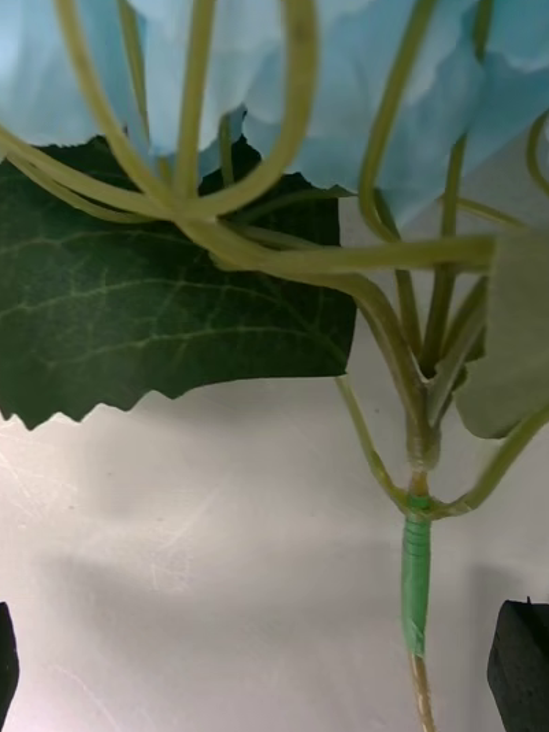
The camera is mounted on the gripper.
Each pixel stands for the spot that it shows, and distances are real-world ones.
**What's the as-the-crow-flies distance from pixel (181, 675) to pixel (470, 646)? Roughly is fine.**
3 in.

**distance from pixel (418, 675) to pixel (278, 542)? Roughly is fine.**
2 in.

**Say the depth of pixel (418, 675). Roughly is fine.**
5 in.

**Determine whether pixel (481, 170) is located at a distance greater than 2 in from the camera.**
Yes.

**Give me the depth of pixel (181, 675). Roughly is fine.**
6 in.

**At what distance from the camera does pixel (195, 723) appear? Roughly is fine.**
6 in.

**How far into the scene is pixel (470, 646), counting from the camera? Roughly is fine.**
5 in.

